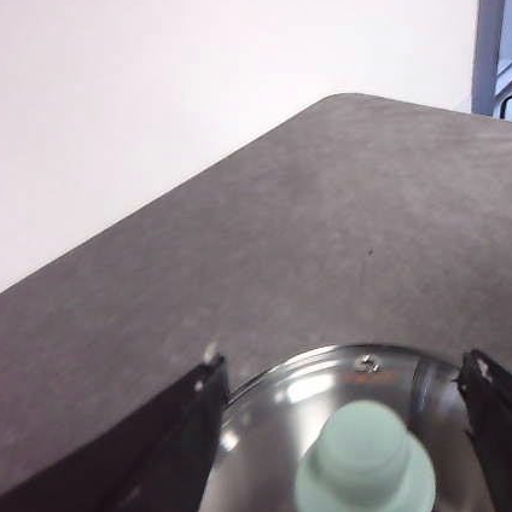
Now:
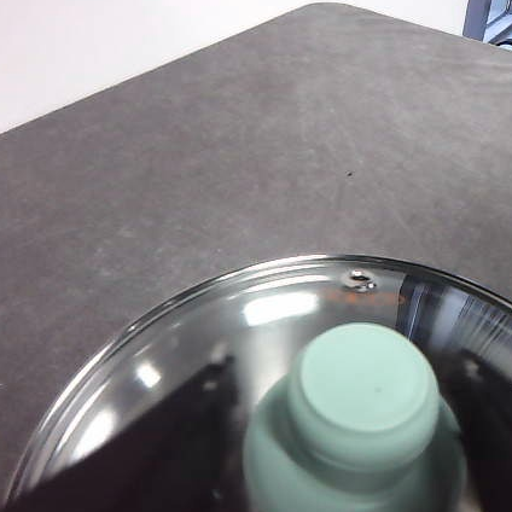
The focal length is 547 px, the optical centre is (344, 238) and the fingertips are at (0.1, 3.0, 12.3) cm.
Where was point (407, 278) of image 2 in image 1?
[401, 358]
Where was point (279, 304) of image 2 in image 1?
[312, 385]
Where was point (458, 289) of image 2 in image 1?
[439, 364]
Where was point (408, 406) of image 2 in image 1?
[388, 451]
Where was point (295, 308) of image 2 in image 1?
[323, 387]
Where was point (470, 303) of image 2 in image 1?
[450, 376]
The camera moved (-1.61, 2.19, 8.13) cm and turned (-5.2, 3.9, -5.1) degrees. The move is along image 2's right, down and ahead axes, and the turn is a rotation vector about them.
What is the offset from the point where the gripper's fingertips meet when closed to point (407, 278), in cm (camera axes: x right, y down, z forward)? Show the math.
In image 1: (401, 358)
Lens distortion: small
Without the rotation = (401, 358) rotated by (5.2, -3.9, 5.1) degrees = (355, 309)
Parallax in x = 355 - 407 = -52 px
Pixels from centre = 355 - 344 = 11 px
Depth = (focal length * move right - pixels from centre * move ahead) / parallax = (547 * (-1.61) - 11 * 8.13) / (-52) = (-880.67 - 89.43) / (-52) = -970.1 / (-52) = 18.7 cm
Right of the camera = (x - centre x) * depth / focal length = (407 - 344) * 18.7 / 547 = 2.2 cm
Down from the camera = (y - centre y) * depth / focal length = (278 - 238) * 18.7 / 547 = 1.4 cm
From the fingertips = (right, down, depth) - fingertips = (2.2, 1.4, 18.7) - (0.1, 3.0, 12.3) = (2.1, -1.6, 6.4) cm
Between the fingers? no
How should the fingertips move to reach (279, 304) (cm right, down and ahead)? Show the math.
In image 1: (312, 385)
Lens distortion: small
Without the rotation = (312, 385) rotated by (5.2, -3.9, 5.1) degrees = (265, 329)
Parallax in y = 329 - 304 = 25 px
Pixels from centre = 329 - 238 = 91 px
Depth = (focal length * move down - pixels from centre * move ahead) / parallax = (547 * 2.19 - 91 * 8.13) / 25 = (1197.93 - 739.83) / 25 = 458.1 / 25 = 18.3 cm
Right of the camera = (x - centre x) * depth / focal length = (279 - 344) * 18.3 / 547 = -2.2 cm
Down from the camera = (y - centre y) * depth / focal length = (304 - 238) * 18.3 / 547 = 2.2 cm
From the fingertips = (right, down, depth) - fingertips = (-2.2, 2.2, 18.3) - (0.1, 3.0, 12.3) = (-2.3, -0.8, 6.0) cm
Between the fingers? no
